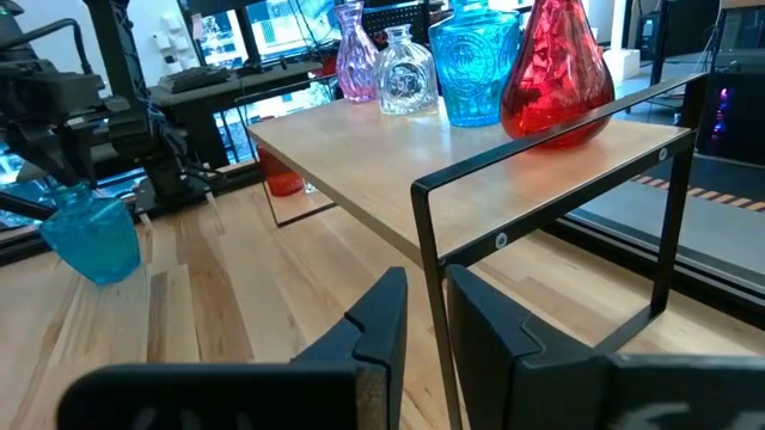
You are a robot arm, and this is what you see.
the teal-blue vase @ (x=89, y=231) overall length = 12.7 cm
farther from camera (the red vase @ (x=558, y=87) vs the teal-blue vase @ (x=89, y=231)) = The teal-blue vase
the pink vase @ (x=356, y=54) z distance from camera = 46.6 cm
